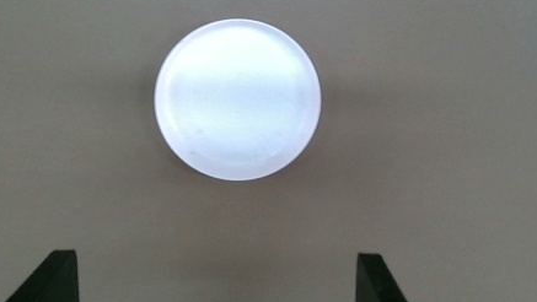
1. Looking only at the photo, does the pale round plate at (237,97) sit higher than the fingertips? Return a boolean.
True
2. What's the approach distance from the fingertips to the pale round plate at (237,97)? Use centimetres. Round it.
39 cm
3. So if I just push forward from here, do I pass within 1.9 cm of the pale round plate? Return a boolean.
True
